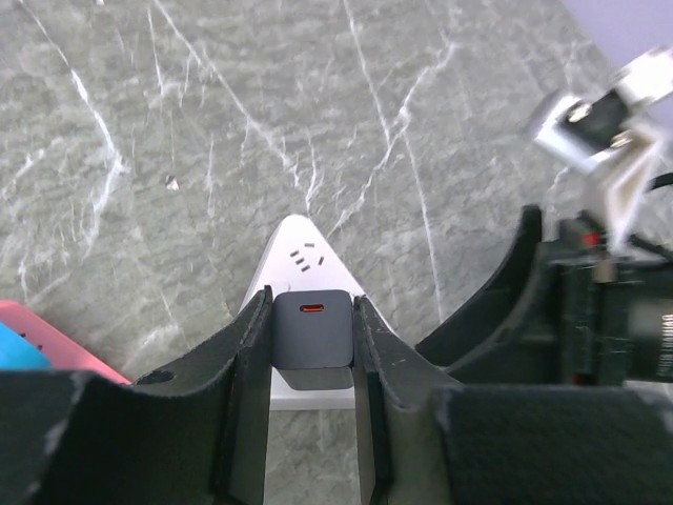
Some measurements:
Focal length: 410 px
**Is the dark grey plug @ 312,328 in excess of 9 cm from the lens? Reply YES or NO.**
YES

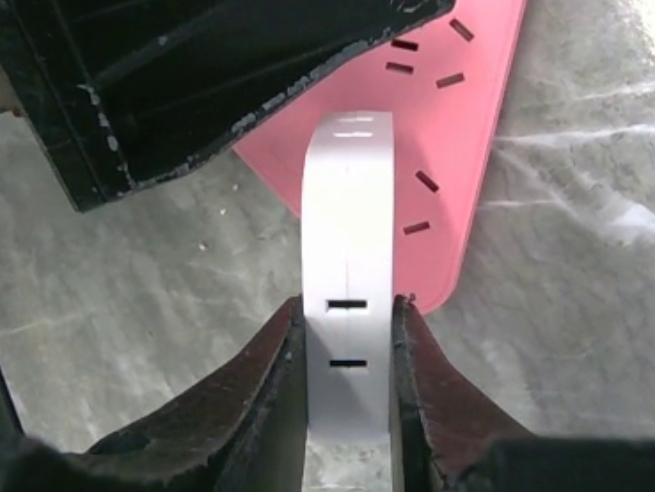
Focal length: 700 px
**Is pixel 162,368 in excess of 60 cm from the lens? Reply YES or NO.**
NO

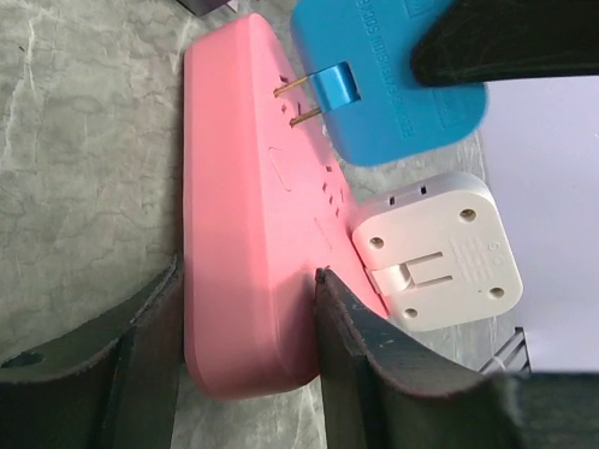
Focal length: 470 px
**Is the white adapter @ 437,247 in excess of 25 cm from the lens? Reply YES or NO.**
NO

